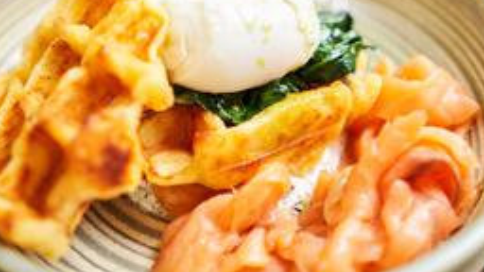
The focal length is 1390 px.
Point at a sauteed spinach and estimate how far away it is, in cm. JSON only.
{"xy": [293, 82], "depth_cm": 52.4}
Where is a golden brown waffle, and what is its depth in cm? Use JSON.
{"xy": [244, 140], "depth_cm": 49.0}
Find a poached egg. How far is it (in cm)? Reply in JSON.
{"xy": [229, 27], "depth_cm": 50.3}
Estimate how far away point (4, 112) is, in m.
0.485
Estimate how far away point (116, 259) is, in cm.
47.4
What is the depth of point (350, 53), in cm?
52.9
